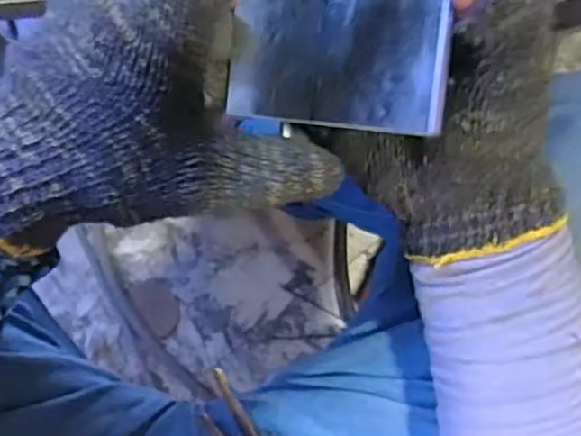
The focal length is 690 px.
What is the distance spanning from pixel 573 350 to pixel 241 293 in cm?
63.6

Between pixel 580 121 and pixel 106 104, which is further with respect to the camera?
pixel 580 121

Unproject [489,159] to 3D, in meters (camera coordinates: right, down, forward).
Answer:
(0.075, -0.022, 0.270)

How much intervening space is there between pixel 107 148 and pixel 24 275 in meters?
0.07

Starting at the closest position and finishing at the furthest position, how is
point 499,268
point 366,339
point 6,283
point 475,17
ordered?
point 475,17 < point 6,283 < point 499,268 < point 366,339

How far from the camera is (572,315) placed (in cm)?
30.9

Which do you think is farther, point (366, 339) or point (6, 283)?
point (366, 339)

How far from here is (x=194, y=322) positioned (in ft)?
2.97

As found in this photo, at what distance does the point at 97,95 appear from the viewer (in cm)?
23.5

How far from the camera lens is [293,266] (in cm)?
91.7

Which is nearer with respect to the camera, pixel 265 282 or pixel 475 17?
pixel 475 17

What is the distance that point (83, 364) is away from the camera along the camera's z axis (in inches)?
14.88

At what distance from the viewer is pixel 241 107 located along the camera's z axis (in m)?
0.32

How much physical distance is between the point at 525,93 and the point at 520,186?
0.05 meters

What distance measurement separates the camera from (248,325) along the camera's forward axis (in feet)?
3.00

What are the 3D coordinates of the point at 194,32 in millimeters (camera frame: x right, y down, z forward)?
(-32, -62, 225)

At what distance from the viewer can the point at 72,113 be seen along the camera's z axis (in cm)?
23.6

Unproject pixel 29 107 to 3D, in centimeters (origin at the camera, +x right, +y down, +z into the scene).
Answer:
(-9.5, -4.0, 24.2)

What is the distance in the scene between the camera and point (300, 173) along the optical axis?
0.880ft

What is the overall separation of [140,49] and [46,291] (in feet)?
2.24

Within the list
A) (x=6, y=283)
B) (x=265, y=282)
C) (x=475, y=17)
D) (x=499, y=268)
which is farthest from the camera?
(x=265, y=282)

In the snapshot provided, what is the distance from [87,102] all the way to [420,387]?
0.783 feet

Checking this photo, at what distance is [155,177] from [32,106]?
51mm
